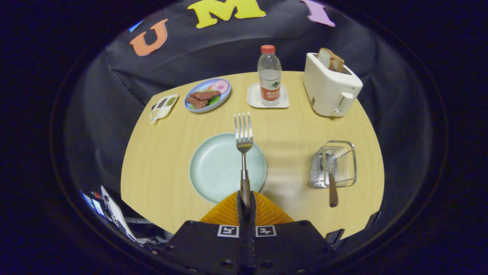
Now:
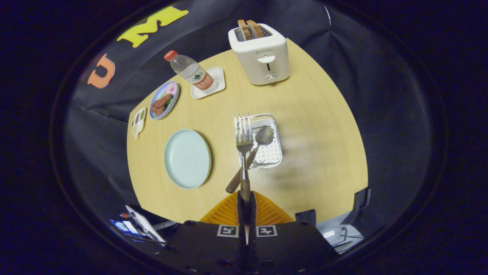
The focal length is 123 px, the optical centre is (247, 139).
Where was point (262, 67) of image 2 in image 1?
[337, 100]
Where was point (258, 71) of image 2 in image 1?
[331, 102]
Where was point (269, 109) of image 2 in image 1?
[327, 139]
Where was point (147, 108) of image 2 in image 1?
[181, 96]
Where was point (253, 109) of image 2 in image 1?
[312, 137]
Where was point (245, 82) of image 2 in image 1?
[308, 108]
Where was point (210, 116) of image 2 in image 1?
[267, 129]
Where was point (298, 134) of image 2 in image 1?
[345, 166]
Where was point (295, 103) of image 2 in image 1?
[346, 140]
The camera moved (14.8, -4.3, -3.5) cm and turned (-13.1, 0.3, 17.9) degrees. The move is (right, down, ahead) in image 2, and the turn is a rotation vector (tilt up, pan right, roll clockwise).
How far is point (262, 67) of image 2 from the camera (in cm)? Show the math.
In image 1: (337, 100)
Lens distortion: too large to triangulate
Estimated depth: about 24.2 cm
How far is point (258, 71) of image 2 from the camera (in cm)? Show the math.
In image 1: (331, 102)
Lens distortion: too large to triangulate
Estimated depth: about 25.8 cm
